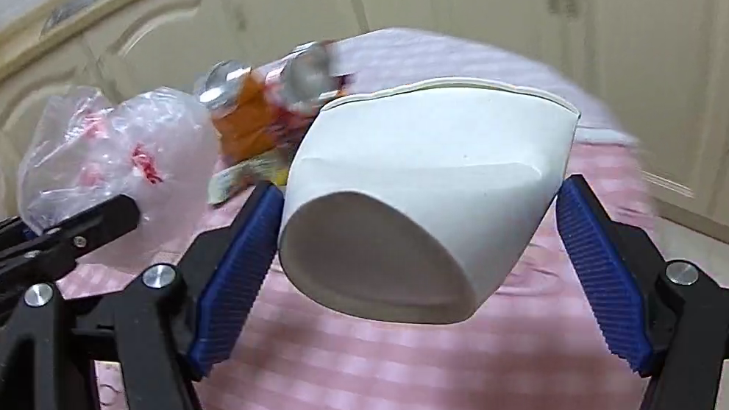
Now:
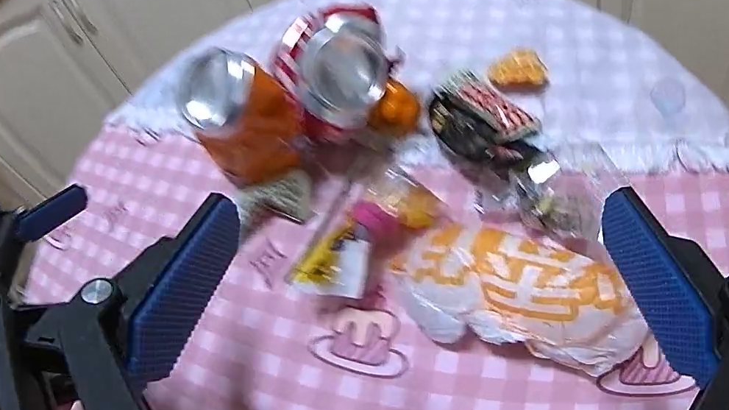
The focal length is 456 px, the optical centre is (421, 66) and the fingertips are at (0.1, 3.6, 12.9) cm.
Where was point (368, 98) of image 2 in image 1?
[321, 95]
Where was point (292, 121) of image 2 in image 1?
[270, 114]
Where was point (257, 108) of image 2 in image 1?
[246, 98]
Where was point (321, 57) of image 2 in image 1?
[291, 67]
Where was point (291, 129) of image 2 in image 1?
[269, 120]
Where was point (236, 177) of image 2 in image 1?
[231, 157]
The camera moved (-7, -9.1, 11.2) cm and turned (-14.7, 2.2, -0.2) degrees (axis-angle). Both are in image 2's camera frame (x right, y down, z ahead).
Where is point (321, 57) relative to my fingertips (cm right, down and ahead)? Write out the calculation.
Same point in image 1: (291, 67)
Lens distortion: small
Corrected for the turn = (291, 67) rotated by (14.7, -2.2, 0.2) degrees = (267, -54)
Parallax in y = -54 - 57 = -111 px
Pixels from centre = -54 - 66 = -120 px
Depth = (focal length * move down - pixels from centre * move ahead) / parallax = (456 * (-9.1) - (-120) * 11.2) / (-111) = (-4149.6 - (-1344)) / (-111) = -2805.6 / (-111) = 25.3 cm
Right of the camera ≈ -5.7 cm
Down from the camera ≈ -0.5 cm
From the fingertips = (right, down, depth) - fingertips = (-5.7, -0.5, 25.3) - (0.1, 3.6, 12.9) = (-5.8, -4.1, 12.4) cm
Between the fingers? no
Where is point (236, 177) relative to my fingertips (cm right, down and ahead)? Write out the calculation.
Same point in image 1: (231, 157)
Lens distortion: large, but it has little effect on this depth
Corrected for the turn = (231, 157) rotated by (14.7, -2.2, 0.2) degrees = (214, 39)
Parallax in y = 39 - 177 = -138 px
Pixels from centre = 39 - 66 = -27 px
Depth = (focal length * move down - pixels from centre * move ahead) / parallax = (456 * (-9.1) - (-27) * 11.2) / (-138) = (-4149.6 - (-302.4)) / (-138) = -3847.2 / (-138) = 27.9 cm
Right of the camera ≈ -12.3 cm
Down from the camera ≈ 7.4 cm
From the fingertips = (right, down, depth) - fingertips = (-12.3, 7.4, 27.9) - (0.1, 3.6, 12.9) = (-12.4, 3.8, 15.0) cm
Between the fingers? no
